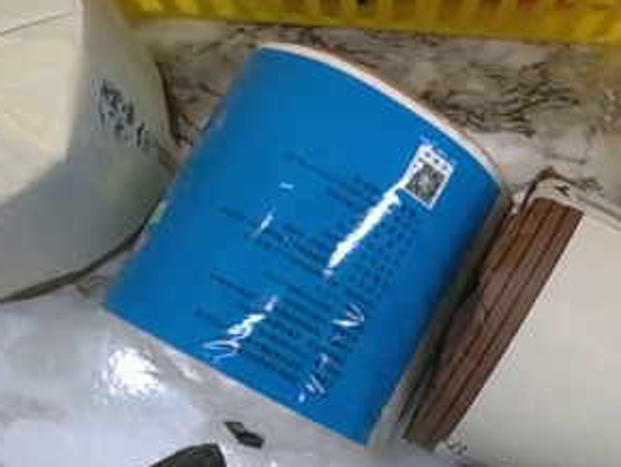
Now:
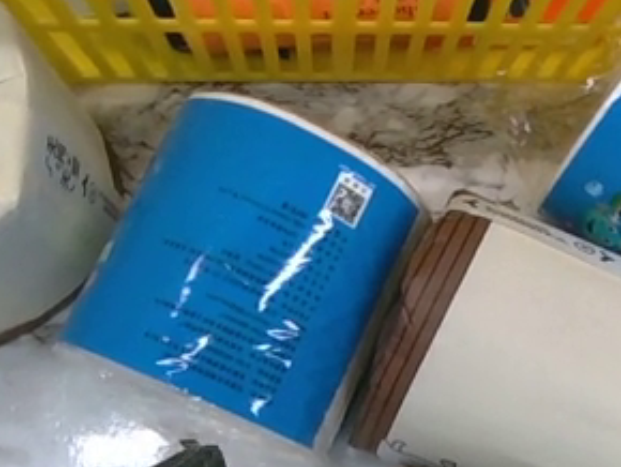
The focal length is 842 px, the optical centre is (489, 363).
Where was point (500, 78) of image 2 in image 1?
[595, 41]
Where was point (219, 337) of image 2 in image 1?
[275, 321]
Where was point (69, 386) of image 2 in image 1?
[111, 343]
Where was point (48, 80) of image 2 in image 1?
[105, 16]
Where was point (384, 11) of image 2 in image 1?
out of view
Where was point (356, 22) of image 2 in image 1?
out of view
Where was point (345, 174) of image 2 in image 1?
[425, 147]
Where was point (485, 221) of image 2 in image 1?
[576, 213]
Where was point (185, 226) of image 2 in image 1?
[246, 193]
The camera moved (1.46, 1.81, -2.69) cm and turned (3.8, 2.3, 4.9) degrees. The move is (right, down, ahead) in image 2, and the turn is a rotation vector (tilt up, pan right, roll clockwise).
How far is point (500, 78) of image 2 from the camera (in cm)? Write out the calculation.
Match in image 1: (595, 41)
Lens distortion: small
With the camera's turn undone = (595, 41) rotated by (-3.8, -2.3, -4.9) degrees = (534, 98)
Disparity in x = 534 − 500 = 34 px
Pixels from centre = 534 − 489 = 45 px
Depth = (focal length × move right − pixels from centre × move ahead) ÷ disparity = (842 × 1.46 − 45 × (-2.69)) ÷ 34 = (1229.32 − (-121.05)) ÷ 34 = 1350.37 ÷ 34 = 39.7 cm
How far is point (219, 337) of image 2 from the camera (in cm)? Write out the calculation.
Match in image 1: (275, 321)
Lens distortion: small
With the camera's turn undone = (275, 321) rotated by (-3.8, -2.3, -4.9) degrees = (238, 397)
Disparity in y = 397 − 337 = 60 px
Pixels from centre = 397 − 363 = 34 px
Depth = (focal length × move down − pixels from centre × move ahead) ÷ disparity = (842 × 1.81 − 34 × (-2.69)) ÷ 60 = (1524.02 − (-91.46)) ÷ 60 = 1615.48 ÷ 60 = 26.9 cm
